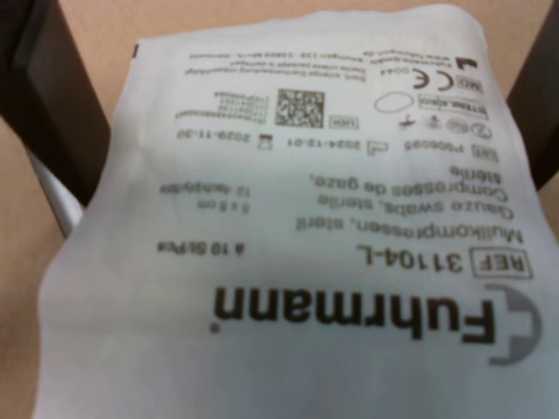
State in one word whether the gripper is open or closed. Open
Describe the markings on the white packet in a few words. Upside-down dark printed text and symbols
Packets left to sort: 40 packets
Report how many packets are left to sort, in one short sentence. There are 40 packets left to sort.
is the white packet located at x=288, y=236 closer than 5.2 cm to the camera
Return a boolean. false
Taking 20 cm as the threshold, is the point at x=436, y=199 beyond it from the camera? Return a boolean. false
Pick the nearer of the cotton packet located at x=306, y=236 and the point at x=14, y=329. the cotton packet located at x=306, y=236
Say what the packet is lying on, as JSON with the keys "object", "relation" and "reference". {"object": "packet", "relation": "on", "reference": "brown surface"}
